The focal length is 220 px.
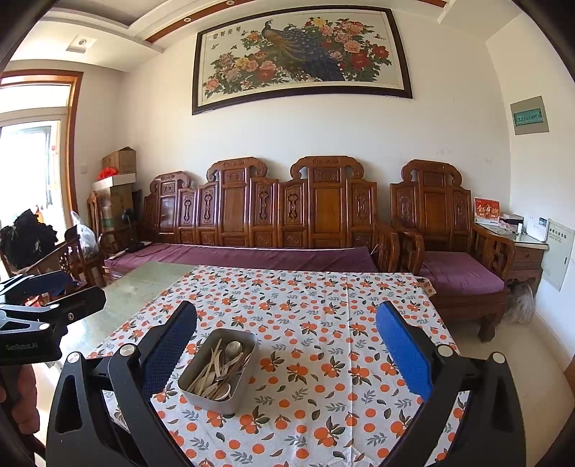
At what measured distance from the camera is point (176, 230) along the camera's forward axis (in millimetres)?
1808

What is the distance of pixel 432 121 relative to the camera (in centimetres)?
121.6

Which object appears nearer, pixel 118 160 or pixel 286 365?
pixel 286 365

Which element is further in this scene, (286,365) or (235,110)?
(235,110)

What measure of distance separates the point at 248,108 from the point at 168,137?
854mm

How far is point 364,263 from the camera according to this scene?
4.007ft

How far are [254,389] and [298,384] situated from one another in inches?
3.63

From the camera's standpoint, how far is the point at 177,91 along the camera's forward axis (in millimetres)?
1560

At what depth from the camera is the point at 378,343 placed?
487 mm

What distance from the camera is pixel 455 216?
4.172 feet

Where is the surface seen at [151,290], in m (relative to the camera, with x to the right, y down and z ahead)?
(-0.561, 0.200, 0.781)

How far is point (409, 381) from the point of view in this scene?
0.226 ft

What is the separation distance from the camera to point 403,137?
1.32 metres

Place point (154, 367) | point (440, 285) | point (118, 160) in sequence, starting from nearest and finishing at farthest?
1. point (154, 367)
2. point (440, 285)
3. point (118, 160)

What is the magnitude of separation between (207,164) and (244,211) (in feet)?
1.81

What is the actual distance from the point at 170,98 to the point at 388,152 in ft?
6.61

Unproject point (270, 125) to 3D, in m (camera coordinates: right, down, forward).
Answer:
(-0.121, -0.889, 1.516)
